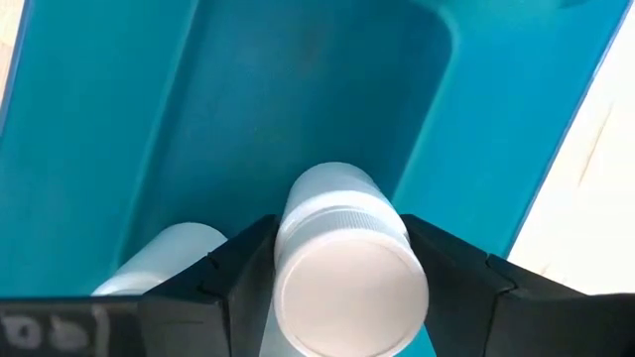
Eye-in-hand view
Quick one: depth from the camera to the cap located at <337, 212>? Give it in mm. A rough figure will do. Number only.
81

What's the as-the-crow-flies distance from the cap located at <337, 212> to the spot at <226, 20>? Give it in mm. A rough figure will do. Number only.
97

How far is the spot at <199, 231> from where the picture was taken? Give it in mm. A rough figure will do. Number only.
133

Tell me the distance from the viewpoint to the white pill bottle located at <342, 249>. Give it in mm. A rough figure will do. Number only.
72

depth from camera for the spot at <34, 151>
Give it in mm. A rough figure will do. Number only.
132

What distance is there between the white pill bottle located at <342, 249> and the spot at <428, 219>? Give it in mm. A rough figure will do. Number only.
92

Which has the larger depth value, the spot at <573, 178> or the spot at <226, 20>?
spot at <573, 178>

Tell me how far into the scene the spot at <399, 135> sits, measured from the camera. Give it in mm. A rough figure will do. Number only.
143

